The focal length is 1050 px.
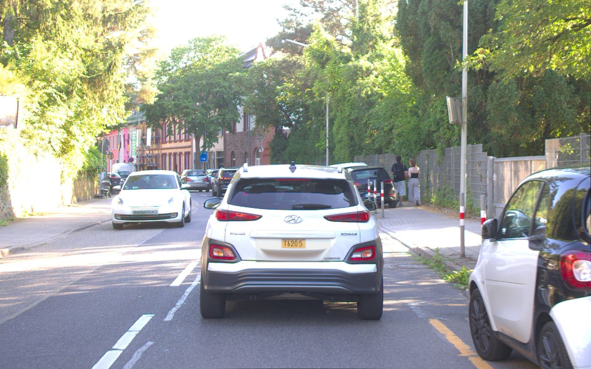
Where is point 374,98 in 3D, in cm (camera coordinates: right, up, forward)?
(382, 384, 4966)

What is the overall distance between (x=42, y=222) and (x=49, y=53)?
7.36 m

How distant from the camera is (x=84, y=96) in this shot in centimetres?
3536

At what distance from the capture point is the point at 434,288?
13824 millimetres

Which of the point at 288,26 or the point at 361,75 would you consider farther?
the point at 288,26

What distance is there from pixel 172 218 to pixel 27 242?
5.23 metres

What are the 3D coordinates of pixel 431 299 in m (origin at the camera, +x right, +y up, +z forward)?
(1.66, -1.42, 12.67)

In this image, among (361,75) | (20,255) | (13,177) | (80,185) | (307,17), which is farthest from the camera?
(307,17)

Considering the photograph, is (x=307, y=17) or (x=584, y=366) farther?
(x=307, y=17)

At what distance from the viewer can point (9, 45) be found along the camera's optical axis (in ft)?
128

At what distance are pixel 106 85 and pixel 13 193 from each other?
812 centimetres

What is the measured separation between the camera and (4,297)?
1308 cm

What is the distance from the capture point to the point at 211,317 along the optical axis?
32.9 ft

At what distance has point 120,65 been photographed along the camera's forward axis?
36.0m

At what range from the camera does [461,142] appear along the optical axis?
102 ft

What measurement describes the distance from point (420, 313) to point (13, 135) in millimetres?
20326

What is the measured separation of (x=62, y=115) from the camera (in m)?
34.4

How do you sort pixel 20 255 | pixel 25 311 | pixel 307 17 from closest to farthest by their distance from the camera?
pixel 25 311 → pixel 20 255 → pixel 307 17

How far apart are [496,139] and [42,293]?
59.5ft

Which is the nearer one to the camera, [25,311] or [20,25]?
[25,311]

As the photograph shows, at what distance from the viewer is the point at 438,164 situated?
36.1 meters

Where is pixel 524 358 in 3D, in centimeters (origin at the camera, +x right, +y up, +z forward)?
(164, -125, 748)

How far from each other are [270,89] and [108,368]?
6600 centimetres
